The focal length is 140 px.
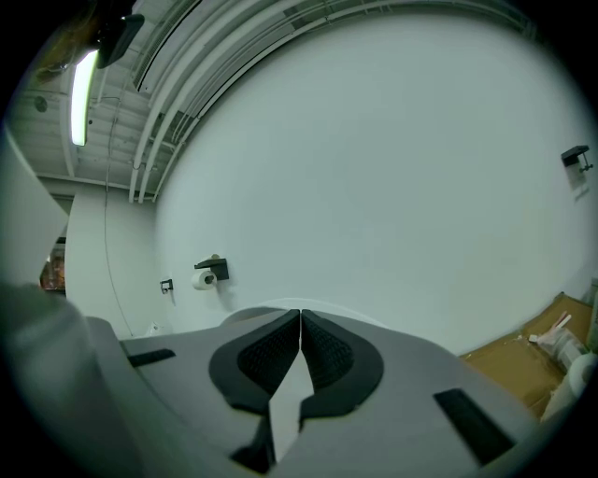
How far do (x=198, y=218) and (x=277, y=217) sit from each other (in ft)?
2.107

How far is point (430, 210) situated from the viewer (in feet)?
0.853

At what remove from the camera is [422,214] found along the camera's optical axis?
0.883 feet

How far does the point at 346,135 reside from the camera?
359 millimetres

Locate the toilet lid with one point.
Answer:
(266, 305)

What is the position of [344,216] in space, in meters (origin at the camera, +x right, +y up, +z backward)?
(0.116, 0.065, -0.362)

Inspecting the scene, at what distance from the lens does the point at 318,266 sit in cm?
39.3

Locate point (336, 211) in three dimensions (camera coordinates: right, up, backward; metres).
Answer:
(0.099, 0.079, -0.372)

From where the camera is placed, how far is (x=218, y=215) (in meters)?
0.649

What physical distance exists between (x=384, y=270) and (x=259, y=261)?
40.2 cm

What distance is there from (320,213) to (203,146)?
1.158 metres

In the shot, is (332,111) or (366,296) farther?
(332,111)

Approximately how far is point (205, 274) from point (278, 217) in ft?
1.416

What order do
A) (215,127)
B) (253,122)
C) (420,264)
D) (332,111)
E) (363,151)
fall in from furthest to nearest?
(215,127) > (253,122) > (332,111) > (363,151) > (420,264)

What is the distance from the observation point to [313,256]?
0.400 metres

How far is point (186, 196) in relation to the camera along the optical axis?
918 millimetres

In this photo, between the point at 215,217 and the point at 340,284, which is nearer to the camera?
the point at 340,284

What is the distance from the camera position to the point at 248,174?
55.1 cm
